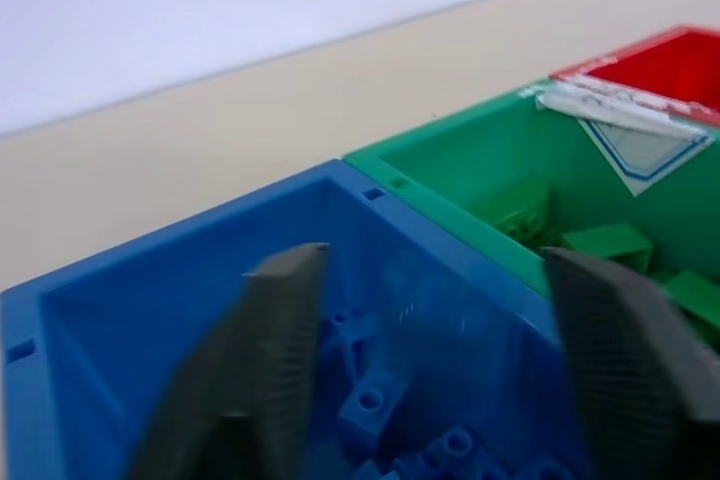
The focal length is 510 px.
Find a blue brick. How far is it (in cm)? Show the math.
Position in the image: (378, 395)
Opposite edges: (351, 445), (387, 372)
Apparent size = sqrt((387 - 351)^2 + (445 - 372)^2) = 81 px
Physical size: about 2.9 cm
Distance = focal length * physical size / apparent size = 510 * 2.9 / 81 = 18.3 cm
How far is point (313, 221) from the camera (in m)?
0.19
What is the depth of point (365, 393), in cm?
18.8
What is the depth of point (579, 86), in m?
0.25
